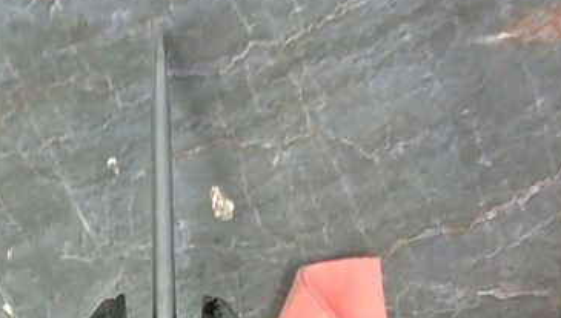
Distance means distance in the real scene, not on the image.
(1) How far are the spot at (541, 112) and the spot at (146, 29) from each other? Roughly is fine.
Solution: approx. 0.12m
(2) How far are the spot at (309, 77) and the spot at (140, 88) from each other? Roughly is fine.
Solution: approx. 0.05m
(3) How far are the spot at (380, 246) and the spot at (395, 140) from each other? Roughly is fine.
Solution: approx. 0.03m
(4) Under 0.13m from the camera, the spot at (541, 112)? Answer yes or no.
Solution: no
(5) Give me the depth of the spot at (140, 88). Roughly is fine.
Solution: approx. 0.19m
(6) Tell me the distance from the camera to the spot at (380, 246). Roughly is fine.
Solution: approx. 0.21m
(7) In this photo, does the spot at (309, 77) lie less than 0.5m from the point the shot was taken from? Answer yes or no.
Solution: yes
